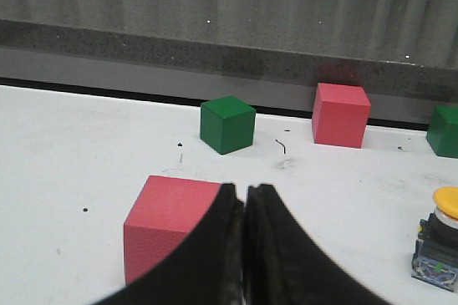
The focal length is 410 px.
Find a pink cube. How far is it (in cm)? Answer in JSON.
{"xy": [343, 105], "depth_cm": 49.3}
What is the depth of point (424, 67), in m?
0.540
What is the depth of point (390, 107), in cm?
57.0
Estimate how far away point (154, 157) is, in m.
0.459
